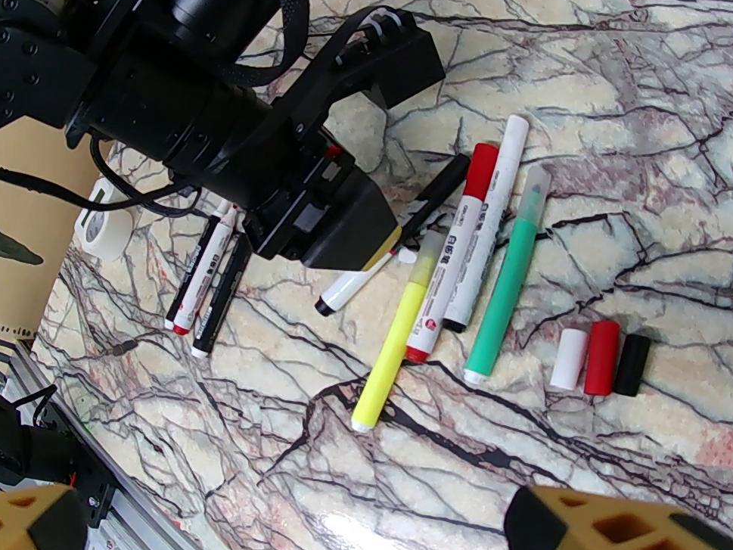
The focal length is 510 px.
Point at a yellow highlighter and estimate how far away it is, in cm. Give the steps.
Pixel: (383, 374)
Edges: (359, 432), (438, 234)
Span in the image = √((438 − 359)² + (432 − 234)²) = 213 px
Physical span ≈ 13.3 cm
Depth = focal length × physical span ÷ span in the image = 510 × 13.3 ÷ 213 = 31.8 cm
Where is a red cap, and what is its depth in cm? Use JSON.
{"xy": [484, 153], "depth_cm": 30.8}
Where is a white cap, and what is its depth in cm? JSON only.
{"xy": [571, 350], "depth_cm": 23.1}
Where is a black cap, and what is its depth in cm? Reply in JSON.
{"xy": [635, 345], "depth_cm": 20.9}
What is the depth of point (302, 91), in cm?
24.6
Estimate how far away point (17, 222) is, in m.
0.706
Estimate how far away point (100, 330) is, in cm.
55.3
